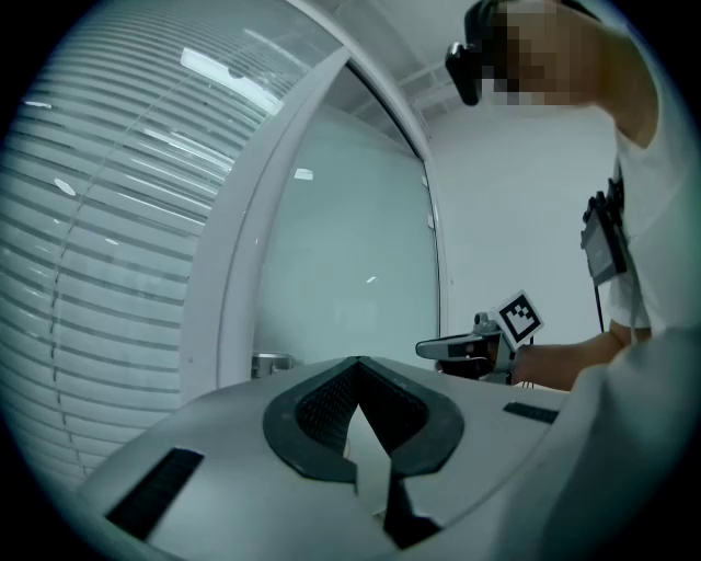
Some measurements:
depth order the surface at column 206, row 317 vs the surface at column 451, row 163 - farther:
the surface at column 451, row 163
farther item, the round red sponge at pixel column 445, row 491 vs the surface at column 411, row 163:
not in the image
pixel of the door:
column 340, row 252
the surface at column 501, row 241 z distance from camera:
86 cm
